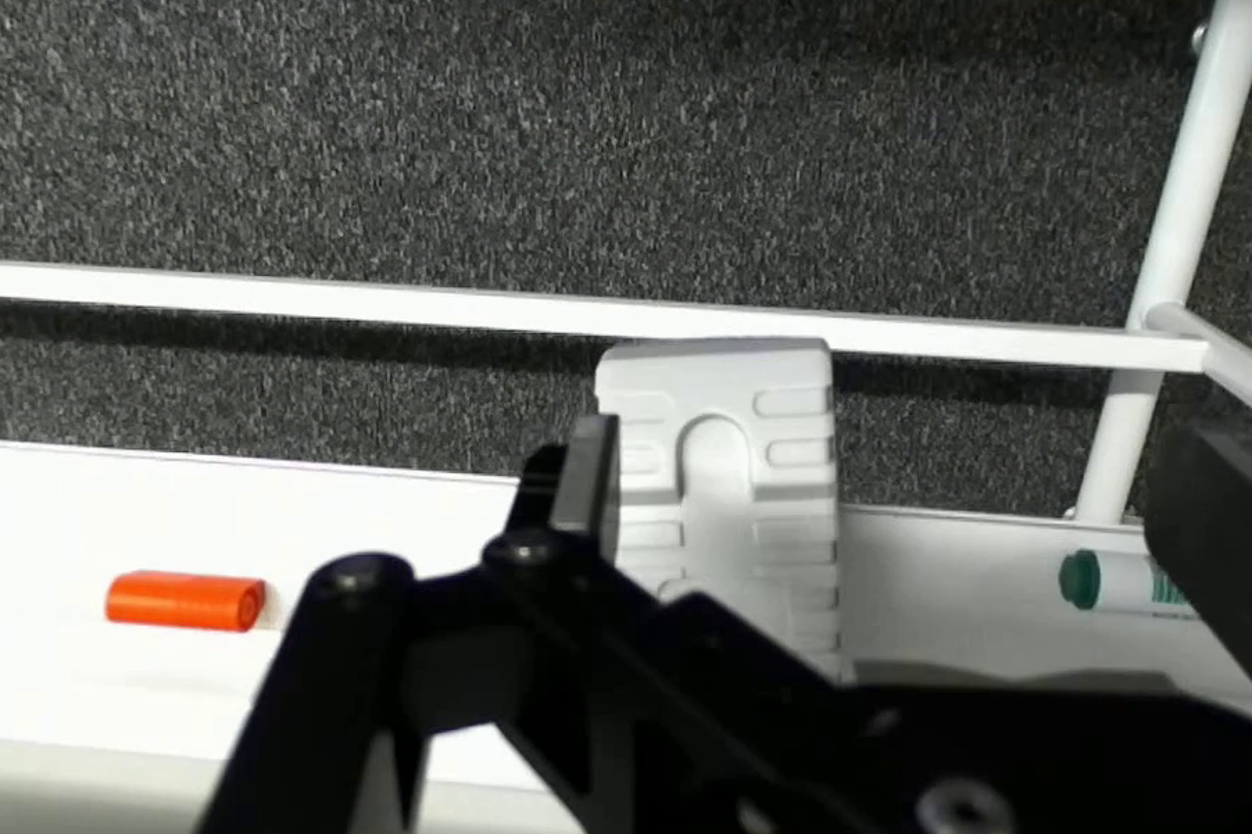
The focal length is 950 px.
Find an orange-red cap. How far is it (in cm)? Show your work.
Pixel: (154, 597)
Edges: (107, 594), (261, 606)
Apparent size = sqrt((261 - 107)**2 + (606 - 594)**2) = 154 px
Physical size ~ 4.5 cm
Depth = focal length * physical size / apparent size = 950 * 4.5 / 154 = 27.8 cm
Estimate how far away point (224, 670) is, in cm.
29.9
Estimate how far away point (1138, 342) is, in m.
0.710
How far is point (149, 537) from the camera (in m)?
0.300
